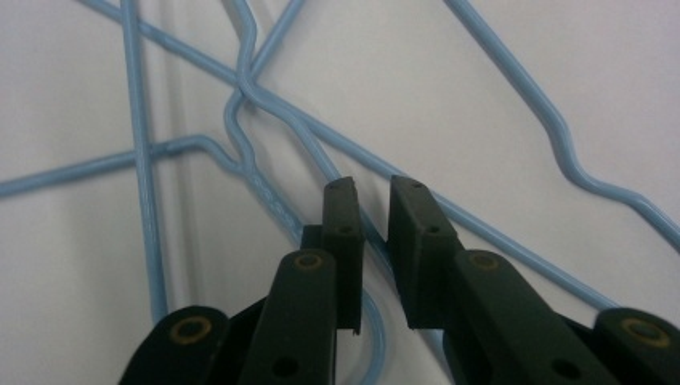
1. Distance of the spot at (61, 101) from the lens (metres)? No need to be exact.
0.12 m
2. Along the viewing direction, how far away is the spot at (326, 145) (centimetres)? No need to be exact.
12 cm
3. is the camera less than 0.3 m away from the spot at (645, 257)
Yes
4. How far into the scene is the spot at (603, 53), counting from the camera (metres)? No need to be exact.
0.13 m
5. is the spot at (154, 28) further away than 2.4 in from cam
Yes
